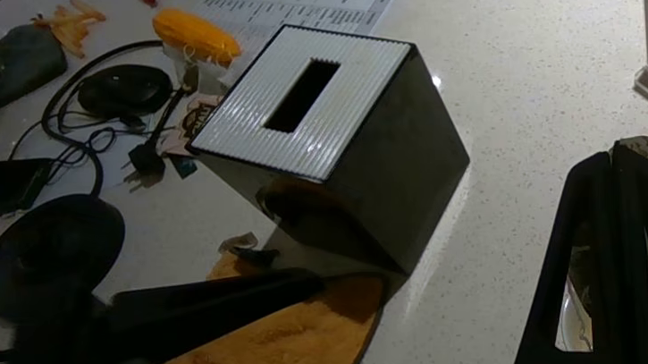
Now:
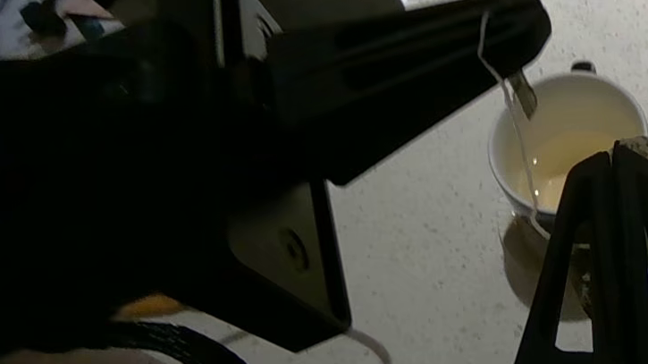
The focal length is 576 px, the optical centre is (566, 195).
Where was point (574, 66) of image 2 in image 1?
hidden
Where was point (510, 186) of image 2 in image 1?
hidden
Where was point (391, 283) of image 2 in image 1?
out of view
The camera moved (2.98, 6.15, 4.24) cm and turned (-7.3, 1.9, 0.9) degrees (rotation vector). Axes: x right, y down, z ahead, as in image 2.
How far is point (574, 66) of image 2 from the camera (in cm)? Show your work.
Match in image 1: hidden, so can't triangulate
Depth ~ 45.0 cm
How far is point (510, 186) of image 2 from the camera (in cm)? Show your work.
Match in image 1: hidden, so can't triangulate
Depth ~ 32.6 cm
